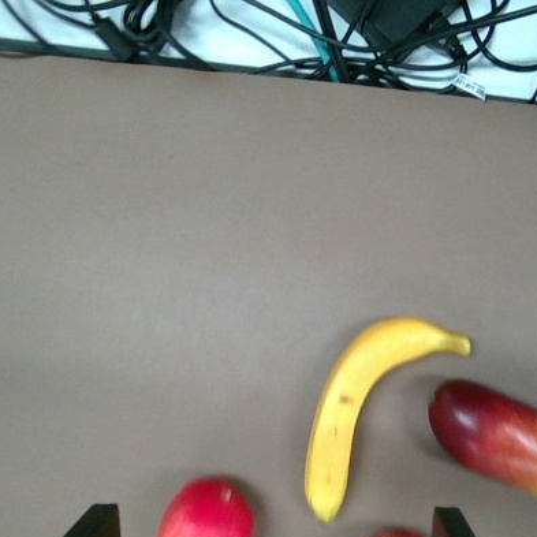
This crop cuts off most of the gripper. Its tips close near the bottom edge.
alignment offset from the gripper axis to the banana: 7.6 cm right and 3.3 cm up.
the apple at (205, 529) L/R of the jaws: Left.
tool tip to the plain red fruit at (500, 437): 27.5 cm.
axial distance tip to the banana: 26.3 cm.
